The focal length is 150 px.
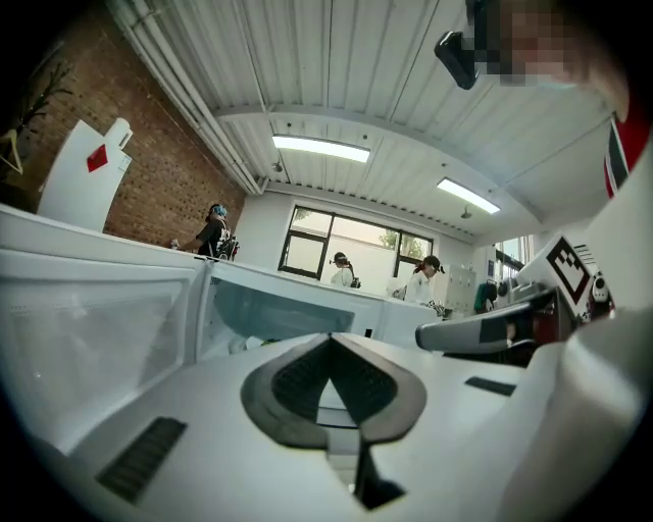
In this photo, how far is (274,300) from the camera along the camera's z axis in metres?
0.47

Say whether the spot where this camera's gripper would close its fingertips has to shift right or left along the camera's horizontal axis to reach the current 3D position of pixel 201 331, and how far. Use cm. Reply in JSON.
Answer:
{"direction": "left", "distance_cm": 25.3}

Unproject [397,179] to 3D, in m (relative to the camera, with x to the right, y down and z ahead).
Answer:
(1.125, -1.312, 2.273)

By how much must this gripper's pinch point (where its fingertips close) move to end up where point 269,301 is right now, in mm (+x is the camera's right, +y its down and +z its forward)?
(-204, 87, 365)

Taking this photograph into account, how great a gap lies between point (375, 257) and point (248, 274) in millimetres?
3202

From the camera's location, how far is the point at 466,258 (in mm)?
3325

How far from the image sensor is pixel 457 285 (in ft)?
8.66

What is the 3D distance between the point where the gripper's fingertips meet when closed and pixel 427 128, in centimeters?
218.0

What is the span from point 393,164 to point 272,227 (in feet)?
7.96

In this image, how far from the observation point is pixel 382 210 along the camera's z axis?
308.8 centimetres

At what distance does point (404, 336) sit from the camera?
0.24 metres

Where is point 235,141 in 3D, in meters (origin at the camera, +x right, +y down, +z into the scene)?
(-1.492, -1.856, 1.840)

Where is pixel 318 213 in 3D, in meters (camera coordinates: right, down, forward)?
(-0.235, -0.971, 3.223)

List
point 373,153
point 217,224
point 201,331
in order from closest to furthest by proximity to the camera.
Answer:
point 201,331 → point 217,224 → point 373,153

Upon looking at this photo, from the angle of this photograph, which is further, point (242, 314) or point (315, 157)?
point (315, 157)

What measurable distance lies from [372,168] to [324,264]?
196.3 cm

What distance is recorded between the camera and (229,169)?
6.860 feet

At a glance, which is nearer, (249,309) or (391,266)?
(249,309)

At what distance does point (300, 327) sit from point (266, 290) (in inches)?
10.99

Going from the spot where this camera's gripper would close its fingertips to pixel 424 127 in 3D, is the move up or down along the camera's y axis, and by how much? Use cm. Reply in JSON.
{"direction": "up", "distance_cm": 151.8}

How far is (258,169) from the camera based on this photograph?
2600mm

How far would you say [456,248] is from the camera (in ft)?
10.91

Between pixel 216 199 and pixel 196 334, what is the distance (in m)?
2.71

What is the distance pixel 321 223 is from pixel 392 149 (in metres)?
1.94

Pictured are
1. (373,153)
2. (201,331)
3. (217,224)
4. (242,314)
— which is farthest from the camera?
(373,153)

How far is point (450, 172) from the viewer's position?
1.73 meters

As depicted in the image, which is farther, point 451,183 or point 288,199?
point 288,199
